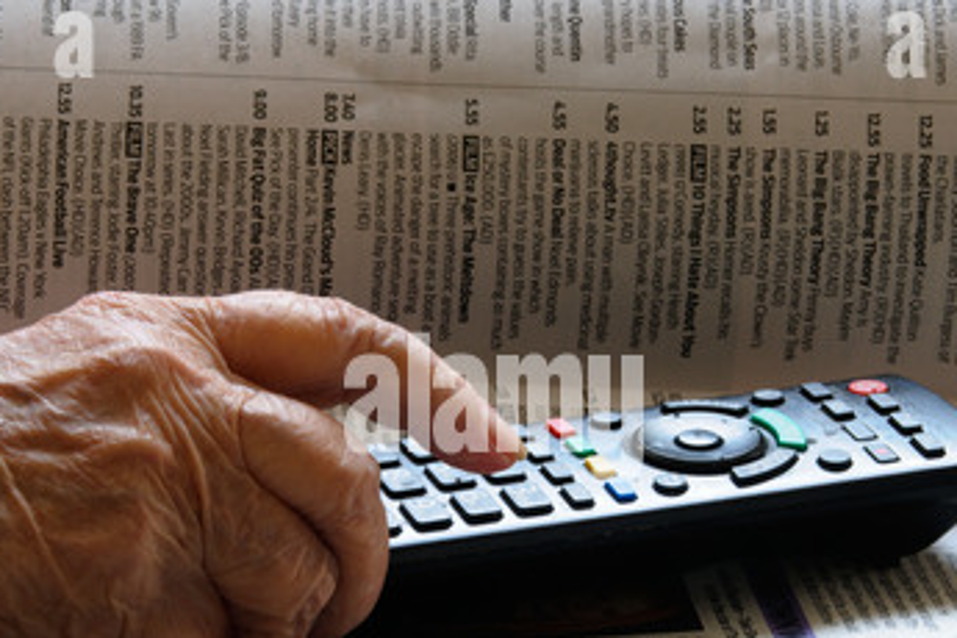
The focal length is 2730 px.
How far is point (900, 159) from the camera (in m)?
0.75
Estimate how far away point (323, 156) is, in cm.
74.7
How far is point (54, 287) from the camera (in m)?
0.75
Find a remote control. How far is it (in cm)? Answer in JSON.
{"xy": [700, 481], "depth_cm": 67.2}
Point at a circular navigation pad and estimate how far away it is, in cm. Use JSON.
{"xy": [700, 442], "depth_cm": 68.3}
